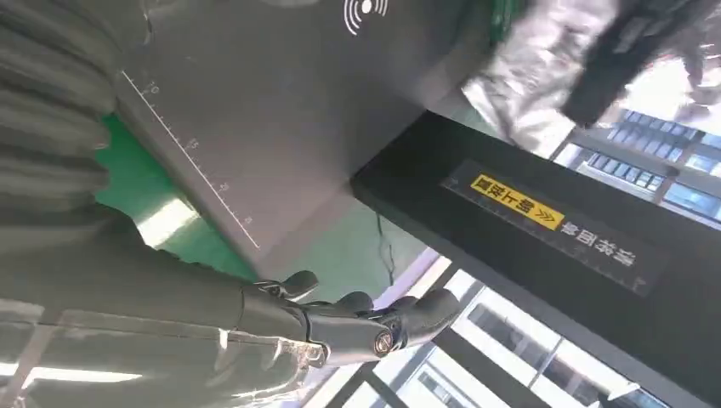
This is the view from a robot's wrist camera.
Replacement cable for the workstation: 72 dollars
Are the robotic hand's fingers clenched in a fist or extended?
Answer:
Mostly extended
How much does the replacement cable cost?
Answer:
The replacement cable costs 72 dollars.
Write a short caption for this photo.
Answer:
A black robotic hand reaches out beside a dark platform and a black post, with windows in the background.
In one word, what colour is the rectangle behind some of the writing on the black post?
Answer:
Yellow
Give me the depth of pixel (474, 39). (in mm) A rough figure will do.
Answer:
approx. 451 mm
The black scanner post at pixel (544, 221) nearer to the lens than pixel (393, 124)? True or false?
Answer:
true
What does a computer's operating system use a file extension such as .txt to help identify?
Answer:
The type of file
